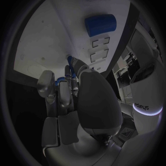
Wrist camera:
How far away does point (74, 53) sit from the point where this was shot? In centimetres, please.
12.3 centimetres
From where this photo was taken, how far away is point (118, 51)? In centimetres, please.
17.3 centimetres
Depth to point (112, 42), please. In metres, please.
0.121 metres
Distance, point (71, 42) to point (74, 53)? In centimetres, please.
2.9 centimetres
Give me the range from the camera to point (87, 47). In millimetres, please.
130 millimetres
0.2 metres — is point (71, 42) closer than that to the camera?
yes
